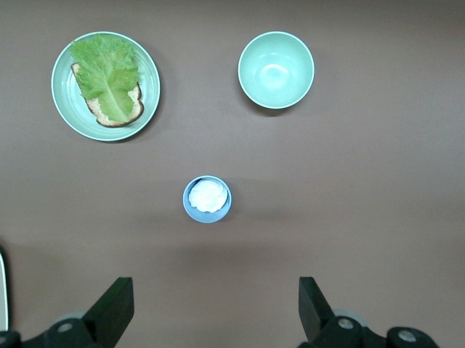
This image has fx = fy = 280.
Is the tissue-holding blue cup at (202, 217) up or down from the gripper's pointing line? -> Shift down.
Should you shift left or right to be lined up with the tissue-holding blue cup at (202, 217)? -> I'd say left.
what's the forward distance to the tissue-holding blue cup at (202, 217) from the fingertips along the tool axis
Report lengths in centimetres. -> 37.1 centimetres or so.
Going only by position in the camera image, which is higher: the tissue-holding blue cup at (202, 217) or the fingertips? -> The tissue-holding blue cup at (202, 217) is higher in the camera image.
